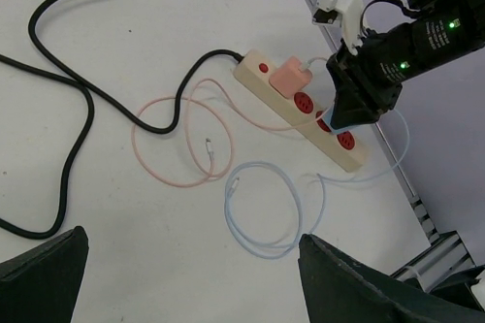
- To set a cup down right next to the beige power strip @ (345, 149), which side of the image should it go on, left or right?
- right
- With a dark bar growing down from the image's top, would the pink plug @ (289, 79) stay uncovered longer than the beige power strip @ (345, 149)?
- no
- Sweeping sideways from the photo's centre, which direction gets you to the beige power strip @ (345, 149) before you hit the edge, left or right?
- right
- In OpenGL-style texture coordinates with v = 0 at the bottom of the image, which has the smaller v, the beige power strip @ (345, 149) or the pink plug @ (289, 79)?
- the beige power strip
